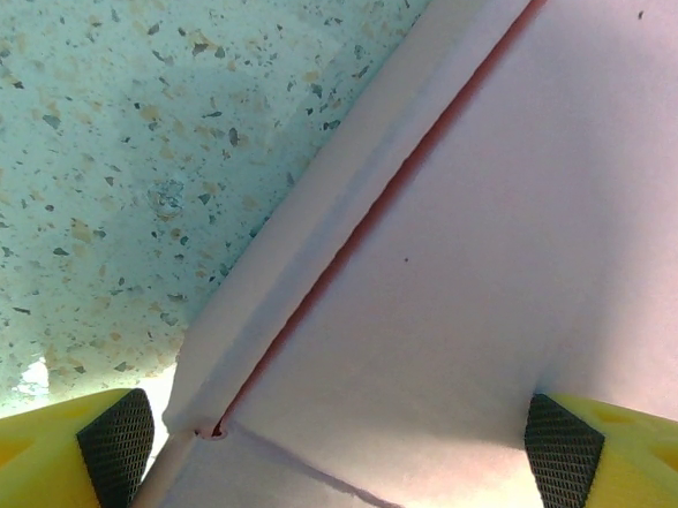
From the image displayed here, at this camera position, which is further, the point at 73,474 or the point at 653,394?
the point at 653,394

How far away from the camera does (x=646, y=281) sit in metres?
0.097

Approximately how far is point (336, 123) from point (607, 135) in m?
0.055

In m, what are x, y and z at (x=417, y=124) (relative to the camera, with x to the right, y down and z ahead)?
(0.013, -0.021, 0.074)

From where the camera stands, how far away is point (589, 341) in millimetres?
96

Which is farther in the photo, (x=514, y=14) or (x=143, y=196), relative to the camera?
(x=143, y=196)

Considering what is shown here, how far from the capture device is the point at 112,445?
3.07 inches

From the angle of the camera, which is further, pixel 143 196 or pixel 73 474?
pixel 143 196

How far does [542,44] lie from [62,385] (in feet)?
0.393

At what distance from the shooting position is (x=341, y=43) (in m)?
0.099

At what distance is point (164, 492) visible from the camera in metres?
0.072

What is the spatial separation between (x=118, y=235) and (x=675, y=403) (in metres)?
0.138

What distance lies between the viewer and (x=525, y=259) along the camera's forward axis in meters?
0.086

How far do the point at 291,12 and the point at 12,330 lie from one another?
0.090m

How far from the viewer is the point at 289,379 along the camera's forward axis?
2.92 inches

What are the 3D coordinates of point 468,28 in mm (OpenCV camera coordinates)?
(21, -37, 74)

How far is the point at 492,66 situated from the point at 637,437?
64 millimetres

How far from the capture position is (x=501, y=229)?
8.3 centimetres

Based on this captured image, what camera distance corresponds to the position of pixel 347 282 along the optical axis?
0.243ft

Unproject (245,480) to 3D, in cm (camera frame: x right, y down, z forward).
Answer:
(-1.6, 3.8, 7.5)

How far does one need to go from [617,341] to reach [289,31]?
0.322 feet
